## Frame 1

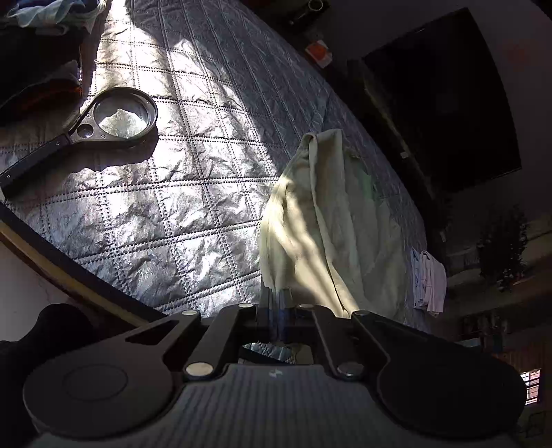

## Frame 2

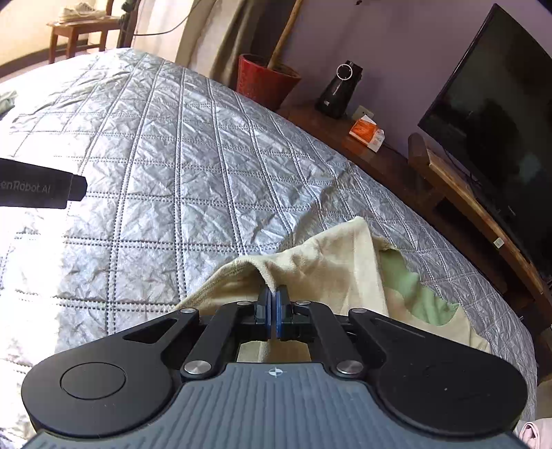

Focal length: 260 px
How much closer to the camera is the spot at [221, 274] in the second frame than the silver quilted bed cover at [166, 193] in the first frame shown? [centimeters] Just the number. 6.2
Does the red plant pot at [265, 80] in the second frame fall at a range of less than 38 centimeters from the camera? no
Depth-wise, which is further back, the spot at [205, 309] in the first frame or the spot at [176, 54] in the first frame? spot at [176, 54] in the first frame
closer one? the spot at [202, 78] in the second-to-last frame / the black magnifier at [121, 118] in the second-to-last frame black magnifier at [121, 118] in the second-to-last frame
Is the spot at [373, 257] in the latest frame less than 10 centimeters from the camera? no
